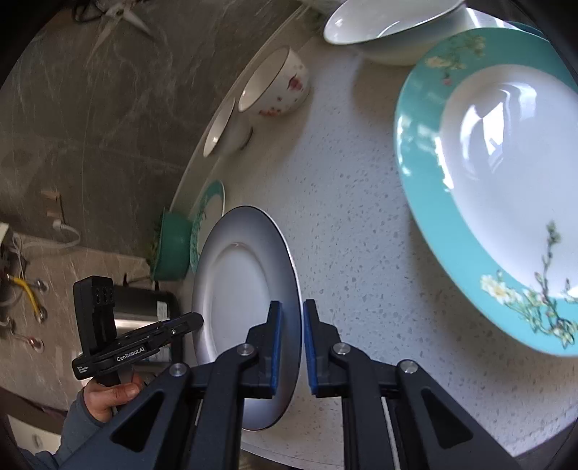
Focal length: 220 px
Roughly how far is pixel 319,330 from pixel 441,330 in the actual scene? About 3.3 inches, straight-line.
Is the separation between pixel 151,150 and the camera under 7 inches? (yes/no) No.
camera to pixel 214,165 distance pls Looks like 18.8 inches.
